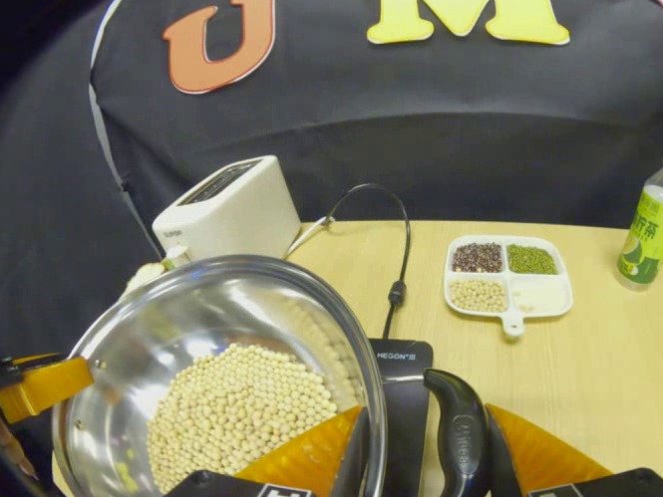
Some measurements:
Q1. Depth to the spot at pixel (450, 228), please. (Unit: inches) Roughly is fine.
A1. Around 20 inches

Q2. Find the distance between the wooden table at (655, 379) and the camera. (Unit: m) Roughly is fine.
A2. Around 0.17 metres

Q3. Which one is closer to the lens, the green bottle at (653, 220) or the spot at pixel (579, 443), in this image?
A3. The spot at pixel (579, 443)

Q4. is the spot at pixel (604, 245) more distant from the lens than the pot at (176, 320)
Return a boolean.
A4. True

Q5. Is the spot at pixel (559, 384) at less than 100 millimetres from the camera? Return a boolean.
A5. False

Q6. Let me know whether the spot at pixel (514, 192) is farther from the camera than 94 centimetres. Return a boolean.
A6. False

